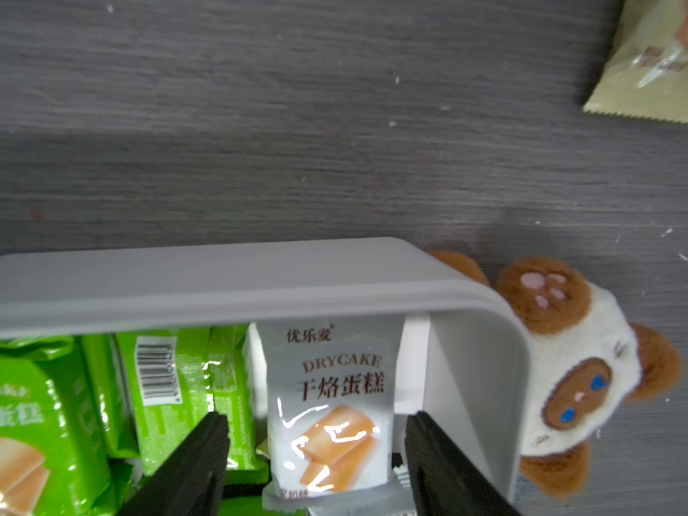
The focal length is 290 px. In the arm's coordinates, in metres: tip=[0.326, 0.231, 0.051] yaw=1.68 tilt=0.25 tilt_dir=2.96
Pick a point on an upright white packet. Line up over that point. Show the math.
Upright white packet: pixel (331, 402)
Spot straight below the gripper: (327, 412)
Gap right in the image ≈ 0.001 m
Gap up in the image ≈ 0.003 m
Image right, in the arm's axes = (cos(yaw), sin(yaw)) = (cos(1.68), sin(1.68)) = (-0.109, 0.994)
Image up, in the arm's axes = (-sin(yaw), cos(yaw)) = (-0.994, -0.109)
Move = gap right * image right + gap up * image up = 0.001 * (-0.109, 0.994) + 0.003 * (-0.994, -0.109) = (-0.003, 0.001) m
Target = tip + move = (0.326, 0.231) + (-0.003, 0.001) = (0.323, 0.232) m
Distance to move = sqrt((-0.003)^2 + 0.001^2) = 0.003 m
Lined up to begin with (within 0.02 m)? 0.003 < 0.02, so yes
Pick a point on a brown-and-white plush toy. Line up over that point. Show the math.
Brown-and-white plush toy: pixel (572, 380)
Spot straight below the gripper: (327, 412)
Gap right in the image ≈ 0.089 m
Gap up in the image ≈ 0.007 m
Image right, in the arm's axes = (cos(yaw), sin(yaw)) = (cos(1.68), sin(1.68)) = (-0.109, 0.994)
Image up, in the arm's axes = (-sin(yaw), cos(yaw)) = (-0.994, -0.109)
Move = gap right * image right + gap up * image up = 0.089 * (-0.109, 0.994) + 0.007 * (-0.994, -0.109) = (-0.017, 0.088) m
Target = tip + move = (0.326, 0.231) + (-0.017, 0.088) = (0.309, 0.319) m
Distance to move = sqrt((-0.017)^2 + 0.088^2) = 0.090 m
Lined up to begin with (within 0.02 m)? 0.090 >= 0.02, so no
